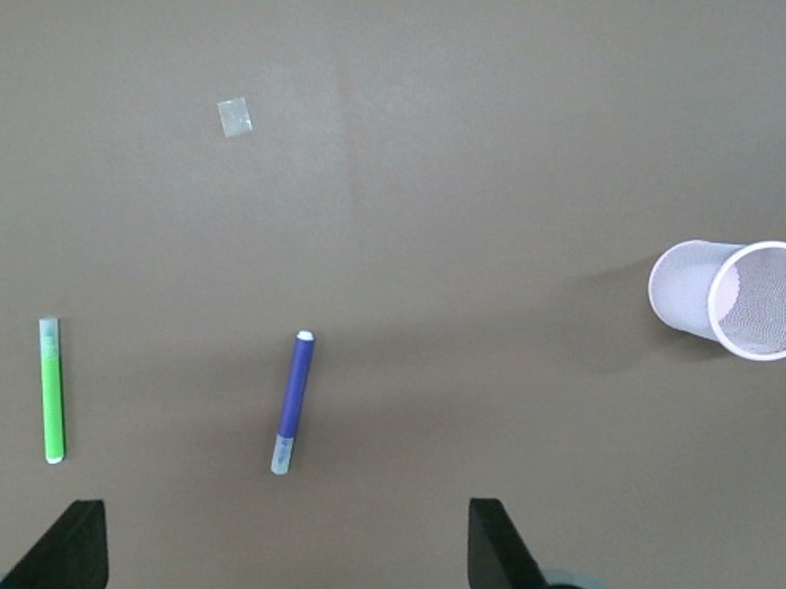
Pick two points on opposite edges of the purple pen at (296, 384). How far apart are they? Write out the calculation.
Real span ~ 13.2 cm
Edges: (279, 473), (307, 330)
Apparent span = sqrt((307 - 279)**2 + (473 - 330)**2) = 146 px
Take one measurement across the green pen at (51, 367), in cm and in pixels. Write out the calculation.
Real span ~ 13.0 cm
Edges: (49, 317), (55, 462)
Apparent span = sqrt((55 - 49)**2 + (462 - 317)**2) = 145 px
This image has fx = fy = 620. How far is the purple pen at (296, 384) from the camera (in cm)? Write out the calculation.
Distance from the camera = focal length * real span / apparent span = 620 * 13.2 / 146 = 56.1 cm
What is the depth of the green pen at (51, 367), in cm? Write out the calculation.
Distance from the camera = focal length * real span / apparent span = 620 * 13.0 / 145 = 55.6 cm
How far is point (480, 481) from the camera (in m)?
0.56
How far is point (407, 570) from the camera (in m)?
0.57
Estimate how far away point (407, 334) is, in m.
0.54
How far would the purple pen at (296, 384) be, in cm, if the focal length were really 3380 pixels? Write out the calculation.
Distance from the camera = focal length * real span / apparent span = 3380 * 13.2 / 146 = 305.6 cm
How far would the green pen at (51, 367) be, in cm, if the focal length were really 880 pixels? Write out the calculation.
Distance from the camera = focal length * real span / apparent span = 880 * 13.0 / 145 = 78.9 cm
